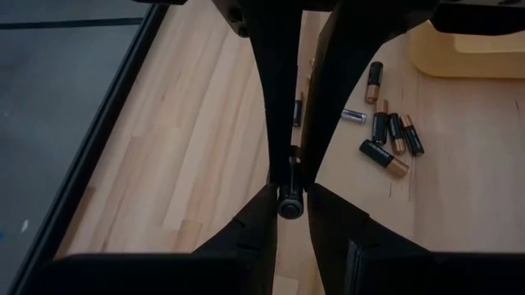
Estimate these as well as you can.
<question>What depth does the camera see the battery @ 289,201 at? Answer in mm.</question>
<answer>101 mm</answer>
